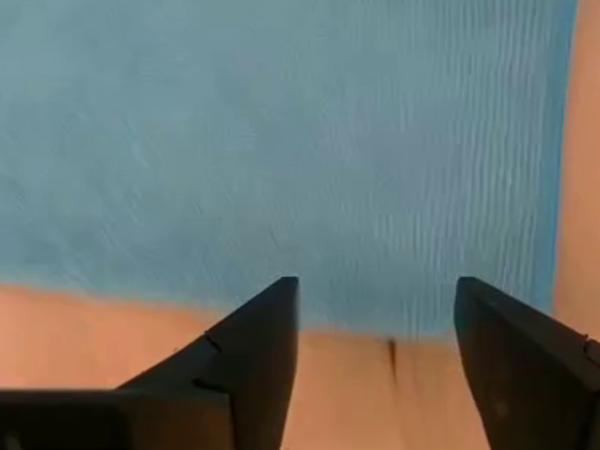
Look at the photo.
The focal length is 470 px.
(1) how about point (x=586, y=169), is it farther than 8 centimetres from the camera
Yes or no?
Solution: Yes
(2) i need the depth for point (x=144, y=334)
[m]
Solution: 0.155 metres
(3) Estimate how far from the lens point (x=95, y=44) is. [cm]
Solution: 16.8 centimetres
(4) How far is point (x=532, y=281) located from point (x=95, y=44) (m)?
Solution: 0.162 metres
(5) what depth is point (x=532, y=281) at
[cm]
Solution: 12.5 centimetres
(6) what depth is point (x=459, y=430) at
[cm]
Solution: 12.8 centimetres
